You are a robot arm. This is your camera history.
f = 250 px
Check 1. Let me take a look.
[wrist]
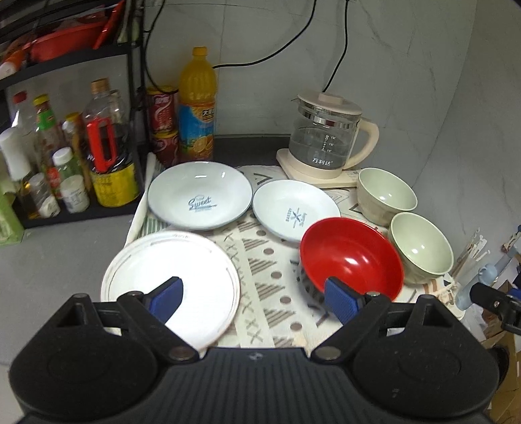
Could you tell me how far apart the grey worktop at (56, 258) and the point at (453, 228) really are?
Around 52.4 in
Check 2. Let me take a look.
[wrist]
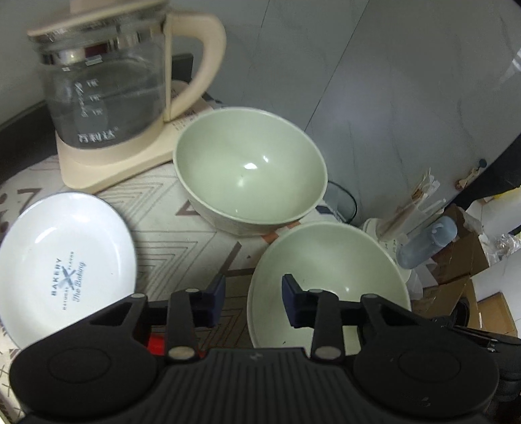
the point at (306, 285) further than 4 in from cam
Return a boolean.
True
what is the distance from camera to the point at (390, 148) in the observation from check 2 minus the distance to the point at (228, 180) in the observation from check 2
Around 17.1 in
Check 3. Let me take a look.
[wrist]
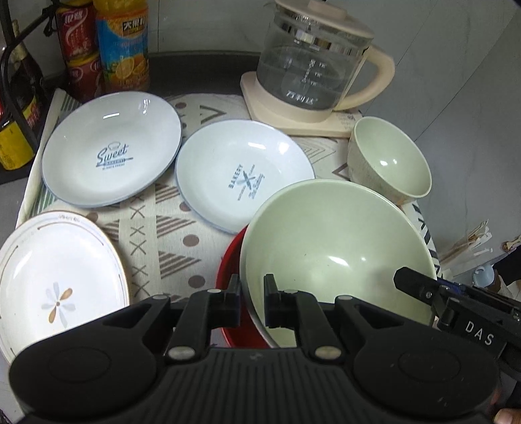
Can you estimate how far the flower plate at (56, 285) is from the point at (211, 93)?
Around 14.4 in
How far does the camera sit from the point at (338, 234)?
Around 8.3 in
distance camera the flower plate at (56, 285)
Around 7.8 in
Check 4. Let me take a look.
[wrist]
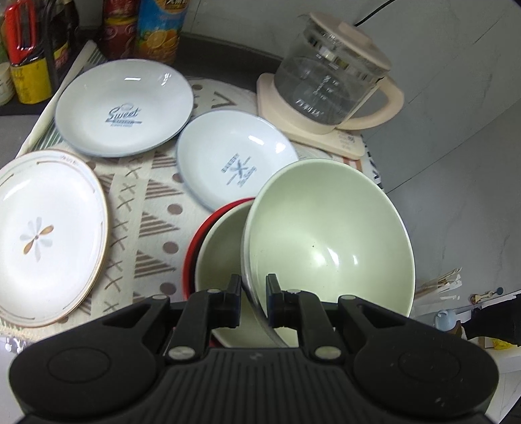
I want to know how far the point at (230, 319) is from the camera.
Around 4.0 in
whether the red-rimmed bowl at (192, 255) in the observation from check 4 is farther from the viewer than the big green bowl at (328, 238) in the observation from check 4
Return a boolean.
False
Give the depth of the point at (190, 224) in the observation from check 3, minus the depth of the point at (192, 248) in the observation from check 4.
3.4 in
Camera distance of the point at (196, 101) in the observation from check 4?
Around 14.2 in
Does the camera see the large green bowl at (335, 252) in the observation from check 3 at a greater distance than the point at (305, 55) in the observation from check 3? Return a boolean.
False
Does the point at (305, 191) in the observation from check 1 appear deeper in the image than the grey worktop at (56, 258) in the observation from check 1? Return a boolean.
True
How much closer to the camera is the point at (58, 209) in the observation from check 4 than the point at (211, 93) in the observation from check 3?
6.7 in
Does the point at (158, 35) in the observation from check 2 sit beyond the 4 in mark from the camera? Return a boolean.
True
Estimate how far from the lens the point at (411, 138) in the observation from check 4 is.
Around 27.4 in
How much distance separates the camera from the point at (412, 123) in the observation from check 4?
Around 25.0 in
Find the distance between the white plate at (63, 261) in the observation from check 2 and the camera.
Around 7.5 in
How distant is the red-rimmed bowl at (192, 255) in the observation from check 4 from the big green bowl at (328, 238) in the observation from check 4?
Around 4.6 in
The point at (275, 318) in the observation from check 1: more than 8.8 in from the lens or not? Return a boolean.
True
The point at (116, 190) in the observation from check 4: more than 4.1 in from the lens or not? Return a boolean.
True
